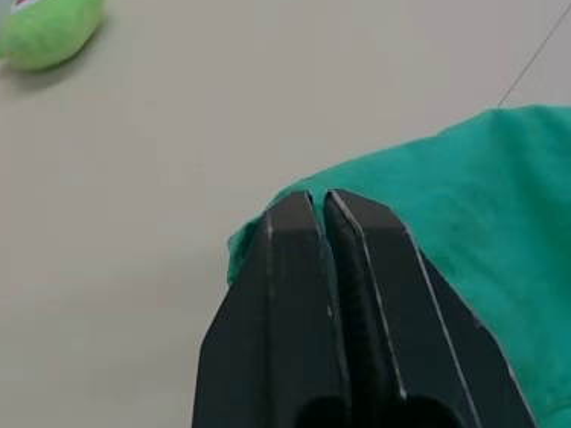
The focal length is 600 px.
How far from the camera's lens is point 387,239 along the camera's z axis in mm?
76

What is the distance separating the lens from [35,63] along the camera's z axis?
47.2 cm

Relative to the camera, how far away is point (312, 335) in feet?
0.210

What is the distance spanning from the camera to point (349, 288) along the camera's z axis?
0.074 metres

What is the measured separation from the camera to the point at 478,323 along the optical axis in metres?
0.068

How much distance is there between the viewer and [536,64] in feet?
1.016

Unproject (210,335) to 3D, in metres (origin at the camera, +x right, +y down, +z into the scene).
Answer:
(-0.009, 0.014, 0.069)

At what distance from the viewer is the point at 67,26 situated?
0.469 metres

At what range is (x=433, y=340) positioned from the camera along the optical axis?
64 mm

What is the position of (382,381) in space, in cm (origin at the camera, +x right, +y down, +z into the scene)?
(1.0, 1.6, 6.2)

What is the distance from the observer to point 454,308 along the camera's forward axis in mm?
69
